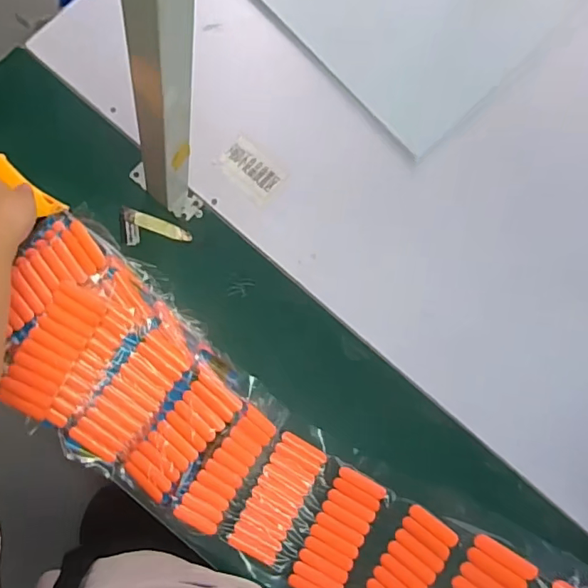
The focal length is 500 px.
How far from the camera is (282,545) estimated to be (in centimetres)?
58.6

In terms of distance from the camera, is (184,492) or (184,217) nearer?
(184,492)

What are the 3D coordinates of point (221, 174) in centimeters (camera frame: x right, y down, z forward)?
(-10.7, -16.0, 72.1)

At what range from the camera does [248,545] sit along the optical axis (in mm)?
576

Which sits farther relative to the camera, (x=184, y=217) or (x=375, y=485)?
(x=184, y=217)

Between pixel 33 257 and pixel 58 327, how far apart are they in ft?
0.319

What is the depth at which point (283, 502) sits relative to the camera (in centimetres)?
60.5

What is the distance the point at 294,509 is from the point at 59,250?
0.425 m

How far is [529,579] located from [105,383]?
1.519ft

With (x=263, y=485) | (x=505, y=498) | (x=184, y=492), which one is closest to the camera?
(x=184, y=492)

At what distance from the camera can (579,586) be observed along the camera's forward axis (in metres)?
0.429

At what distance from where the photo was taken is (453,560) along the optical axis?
49.3cm

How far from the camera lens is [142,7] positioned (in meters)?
0.382

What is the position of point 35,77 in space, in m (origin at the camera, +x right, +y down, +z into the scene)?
(-0.369, -0.300, 0.720)

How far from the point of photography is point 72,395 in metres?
0.537

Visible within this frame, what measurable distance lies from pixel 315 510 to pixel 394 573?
11.7 centimetres

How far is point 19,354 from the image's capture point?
1.740 ft

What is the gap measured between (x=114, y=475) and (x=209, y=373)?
0.555 feet

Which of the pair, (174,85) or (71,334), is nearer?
(174,85)

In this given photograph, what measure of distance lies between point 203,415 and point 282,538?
0.615 feet

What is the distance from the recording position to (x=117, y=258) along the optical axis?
584 mm

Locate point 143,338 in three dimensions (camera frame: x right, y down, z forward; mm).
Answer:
(-179, 54, 574)

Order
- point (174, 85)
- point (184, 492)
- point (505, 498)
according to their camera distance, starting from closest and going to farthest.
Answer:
point (174, 85) < point (184, 492) < point (505, 498)
